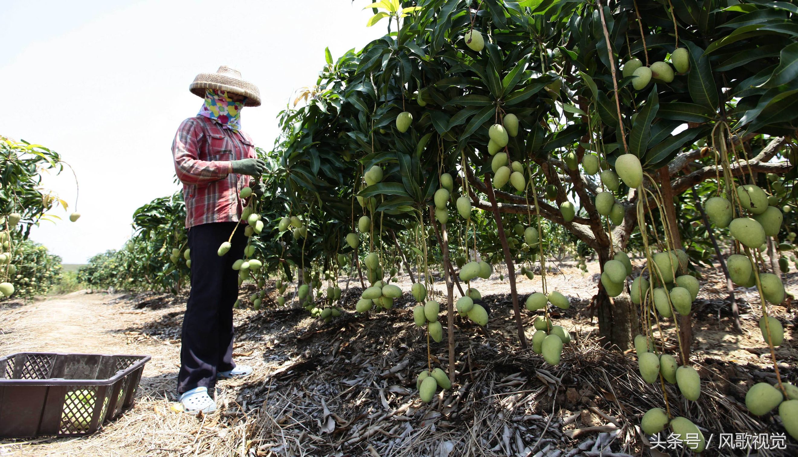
Query: Checking: how far is the dark trousers from my camera right now? (Unit: m) Just the number.
Result: 2.20
Query: Distance of the shirt sleeve at pixel (191,159) from the lens? (Unit: m) Just the number.
Result: 2.20
Query: Does the gap between the lens and the farm worker exceed 3 meters? Write 1 for yes and 0 for no.
Result: 0
Query: Could you work out the distance between the point at (215,266) and the farm worker at pixel (212,226)? (Unit: m) Just the number.
Result: 0.20
Query: Compare the depth of the point at (530,142) and the straw hat; which is closer to the camera?
Result: point at (530,142)
